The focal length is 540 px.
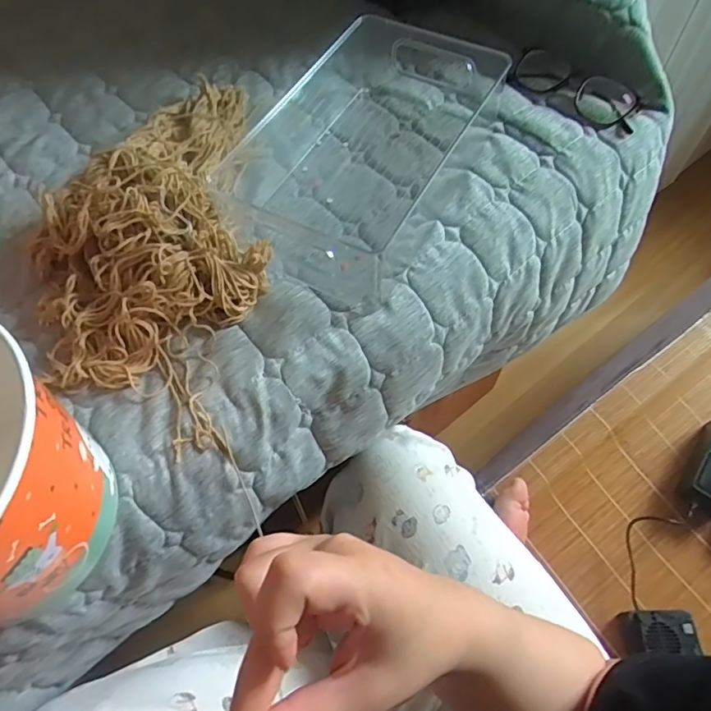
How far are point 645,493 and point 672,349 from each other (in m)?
0.215

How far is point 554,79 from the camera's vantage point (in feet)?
1.803

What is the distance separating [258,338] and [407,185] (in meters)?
0.201

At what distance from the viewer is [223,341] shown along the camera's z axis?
0.412m

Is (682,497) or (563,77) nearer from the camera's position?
(563,77)

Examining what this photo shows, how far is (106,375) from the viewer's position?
0.392 m

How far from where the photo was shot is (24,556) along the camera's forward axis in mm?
262

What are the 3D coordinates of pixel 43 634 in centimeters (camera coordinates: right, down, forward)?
(-21.1, 18.9, 36.6)

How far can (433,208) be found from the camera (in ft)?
1.569

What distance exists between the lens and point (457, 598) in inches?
11.41

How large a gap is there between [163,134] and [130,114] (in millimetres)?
87

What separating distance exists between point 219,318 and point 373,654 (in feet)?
0.887

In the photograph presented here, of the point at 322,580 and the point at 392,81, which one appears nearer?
the point at 322,580

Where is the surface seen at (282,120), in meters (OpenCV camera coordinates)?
(-0.071, -0.231, 0.530)

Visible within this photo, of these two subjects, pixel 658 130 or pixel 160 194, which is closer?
pixel 160 194

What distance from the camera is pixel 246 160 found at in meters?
0.507

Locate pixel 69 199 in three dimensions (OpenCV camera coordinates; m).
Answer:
(-0.224, -0.122, 0.421)

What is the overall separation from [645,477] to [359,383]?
49.5 cm

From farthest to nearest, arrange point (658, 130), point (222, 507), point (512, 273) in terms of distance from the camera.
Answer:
point (658, 130)
point (512, 273)
point (222, 507)

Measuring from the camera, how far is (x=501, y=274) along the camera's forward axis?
0.467 metres

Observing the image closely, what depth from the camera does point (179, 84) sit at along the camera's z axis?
0.563m

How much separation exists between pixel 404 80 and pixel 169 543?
19.36 inches

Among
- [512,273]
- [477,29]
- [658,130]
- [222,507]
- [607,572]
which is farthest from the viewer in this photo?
[607,572]
